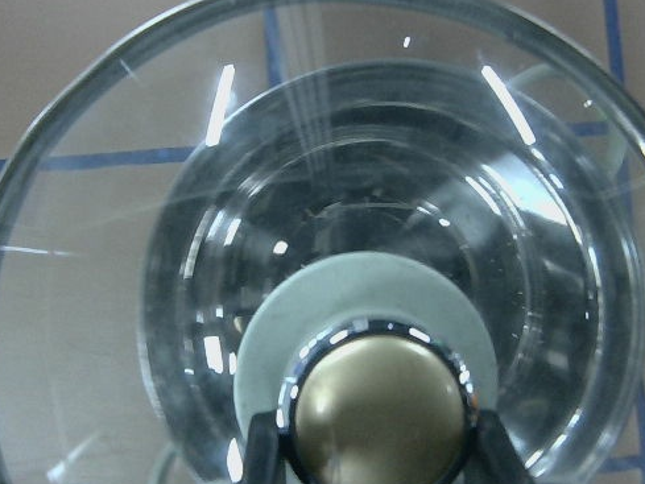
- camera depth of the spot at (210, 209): 221 mm
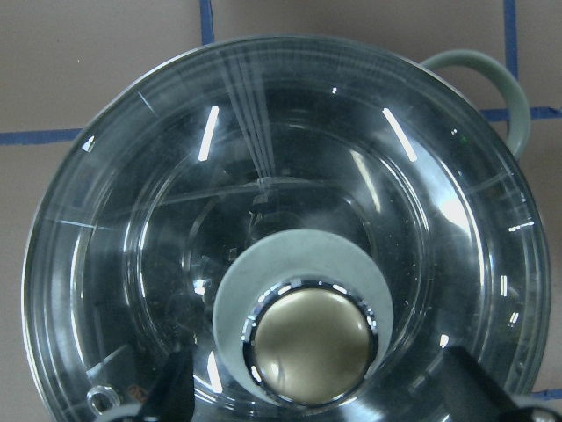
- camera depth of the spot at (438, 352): 211 mm
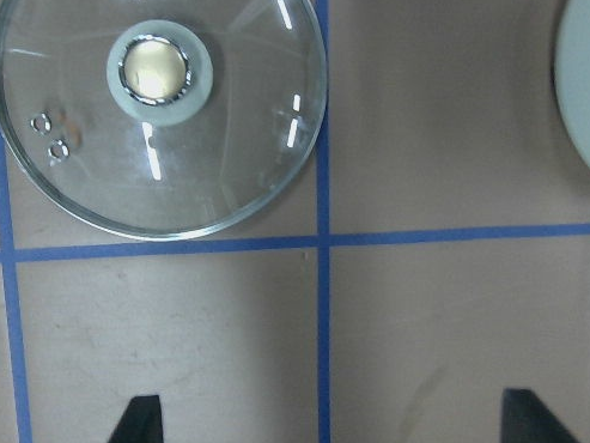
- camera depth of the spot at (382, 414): 472 mm
